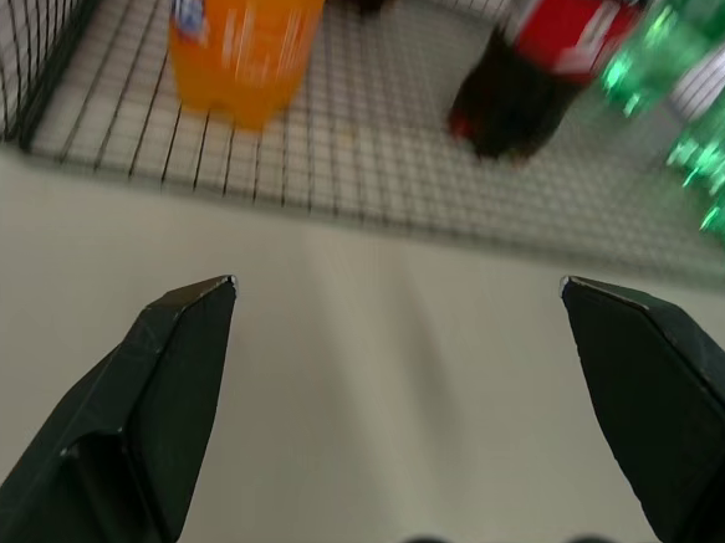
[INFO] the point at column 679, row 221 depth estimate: 36.0 centimetres
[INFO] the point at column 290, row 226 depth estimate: 22.3 centimetres
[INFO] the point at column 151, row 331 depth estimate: 7.1 centimetres
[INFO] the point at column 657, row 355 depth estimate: 7.3 centimetres
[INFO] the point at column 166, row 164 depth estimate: 21.8 centimetres
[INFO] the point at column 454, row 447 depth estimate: 18.8 centimetres
